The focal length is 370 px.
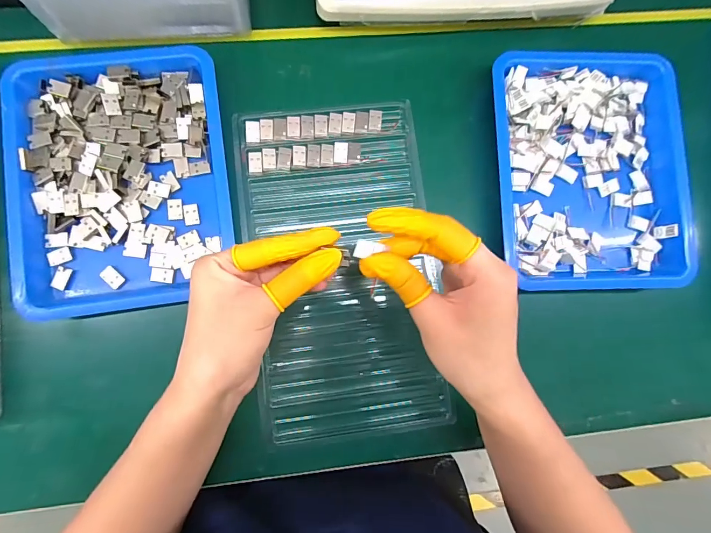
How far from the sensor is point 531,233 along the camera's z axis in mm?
345

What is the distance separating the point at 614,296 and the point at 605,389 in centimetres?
10.3

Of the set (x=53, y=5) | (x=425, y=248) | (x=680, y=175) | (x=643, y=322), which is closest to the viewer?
(x=425, y=248)

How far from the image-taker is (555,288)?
1.095ft

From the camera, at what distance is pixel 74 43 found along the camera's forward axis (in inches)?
12.58

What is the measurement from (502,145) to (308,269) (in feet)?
0.724

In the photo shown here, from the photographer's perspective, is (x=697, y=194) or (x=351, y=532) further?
(x=697, y=194)

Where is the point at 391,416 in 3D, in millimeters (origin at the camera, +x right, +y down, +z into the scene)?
(31, 130, 329)

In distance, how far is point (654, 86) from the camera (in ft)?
1.176

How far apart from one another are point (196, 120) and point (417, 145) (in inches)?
7.87

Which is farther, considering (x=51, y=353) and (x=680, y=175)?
(x=680, y=175)

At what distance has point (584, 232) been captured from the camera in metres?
0.349

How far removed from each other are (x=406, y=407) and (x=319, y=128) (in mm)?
261

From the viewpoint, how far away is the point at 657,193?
0.363 m

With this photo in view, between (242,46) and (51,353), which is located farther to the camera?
(242,46)

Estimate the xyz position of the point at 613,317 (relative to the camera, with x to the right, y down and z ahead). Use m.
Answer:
(0.284, 0.056, 0.424)

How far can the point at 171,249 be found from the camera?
12.19 inches

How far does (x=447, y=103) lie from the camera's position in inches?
14.00

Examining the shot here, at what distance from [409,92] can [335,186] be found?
0.119 m

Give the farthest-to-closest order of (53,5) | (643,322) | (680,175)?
1. (643,322)
2. (680,175)
3. (53,5)

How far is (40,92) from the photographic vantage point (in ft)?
0.977

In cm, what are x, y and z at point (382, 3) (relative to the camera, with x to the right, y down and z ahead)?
(2.3, -23.1, 31.9)

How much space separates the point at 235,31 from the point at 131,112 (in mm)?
119
